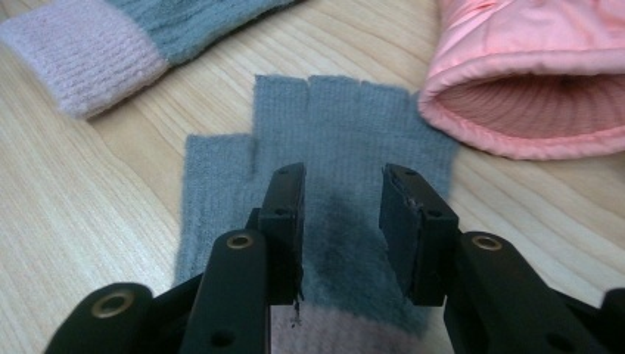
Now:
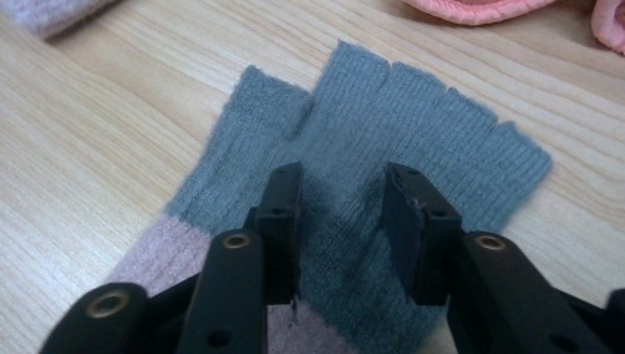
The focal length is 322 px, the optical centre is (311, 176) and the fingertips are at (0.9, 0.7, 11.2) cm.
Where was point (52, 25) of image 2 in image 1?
[90, 111]
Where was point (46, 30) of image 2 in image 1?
[84, 115]
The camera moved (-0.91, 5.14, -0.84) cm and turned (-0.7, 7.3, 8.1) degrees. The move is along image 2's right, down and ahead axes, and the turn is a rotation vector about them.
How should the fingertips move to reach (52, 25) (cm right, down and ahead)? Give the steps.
Same point in image 1: (90, 111)
Lens distortion: small
Corrected for the turn = (90, 111) rotated by (0.7, -7.3, -8.1) degrees = (15, 138)
Disparity in y = 138 - 25 = 113 px
Pixels from centre = 138 - 176 = -38 px
Depth = (focal length * move down - pixels from centre * move ahead) / disparity = (322 * 5.14 - (-38) * (-0.84)) / 113 = (1655.08 - 31.92) / 113 = 1623.16 / 113 = 14.4 cm
Right of the camera = (x - centre x) * depth / focal length = (52 - 311) * 14.4 / 322 = -11.6 cm
Down from the camera = (y - centre y) * depth / focal length = (25 - 176) * 14.4 / 322 = -6.8 cm
Offset = (right, down, depth) - fingertips = (-11.6, -6.8, 14.4) - (0.9, 0.7, 11.2) = (-12.5, -7.5, 3.2) cm
Between the fingers? no
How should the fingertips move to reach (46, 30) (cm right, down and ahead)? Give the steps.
Same point in image 1: (84, 115)
Lens distortion: small
Corrected for the turn = (84, 115) rotated by (0.7, -7.3, -8.1) degrees = (8, 143)
Disparity in y = 143 - 30 = 113 px
Pixels from centre = 143 - 176 = -33 px
Depth = (focal length * move down - pixels from centre * move ahead) / disparity = (322 * 5.14 - (-33) * (-0.84)) / 113 = (1655.08 - 27.72) / 113 = 1627.36 / 113 = 14.4 cm
Right of the camera ~ -12.0 cm
Down from the camera ~ -6.6 cm
Offset = (right, down, depth) - fingertips = (-12.0, -6.6, 14.4) - (0.9, 0.7, 11.2) = (-12.9, -7.3, 3.2) cm
Between the fingers? no
